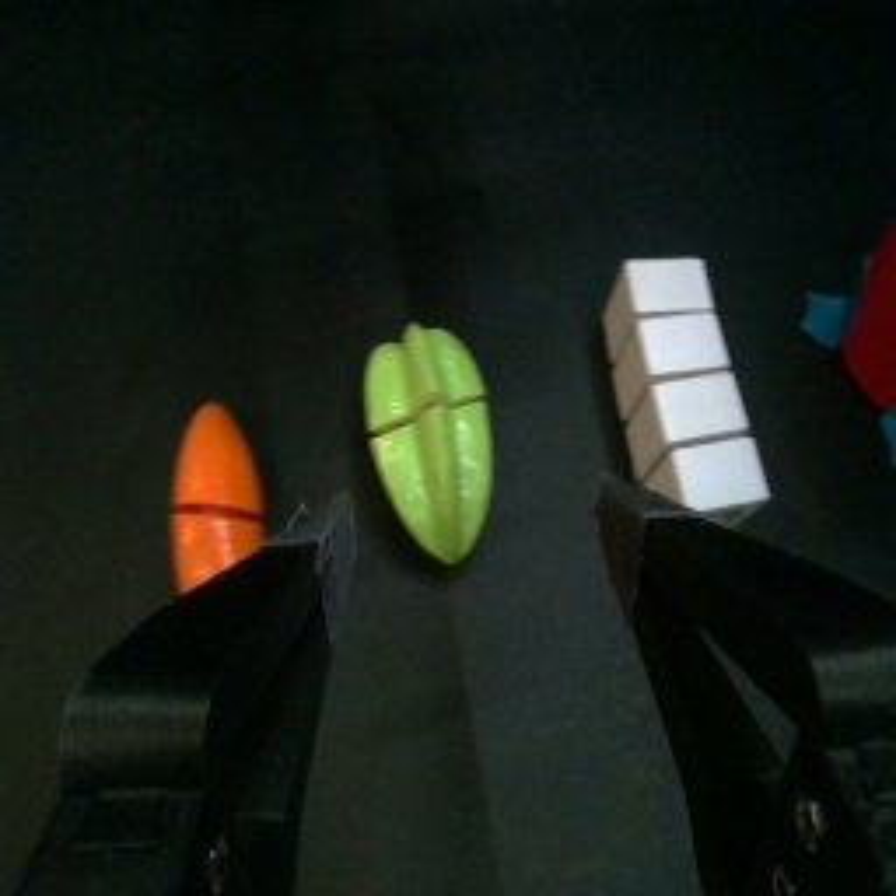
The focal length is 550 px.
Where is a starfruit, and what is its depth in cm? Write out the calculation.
Pixel: (428, 446)
Edge pixels: (374, 454), (491, 434)
Apparent size = √((491 − 374)² + (454 − 434)²) = 119 px
Real size ≈ 4.8 cm
Distance = focal length × real size / apparent size = 550 × 4.8 / 119 = 22.2 cm
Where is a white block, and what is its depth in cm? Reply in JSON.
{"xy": [687, 386], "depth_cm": 22.8}
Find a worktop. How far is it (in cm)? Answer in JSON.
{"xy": [526, 141], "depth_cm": 31.5}
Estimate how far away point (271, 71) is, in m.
0.33
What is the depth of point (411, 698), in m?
0.22
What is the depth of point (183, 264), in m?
0.28
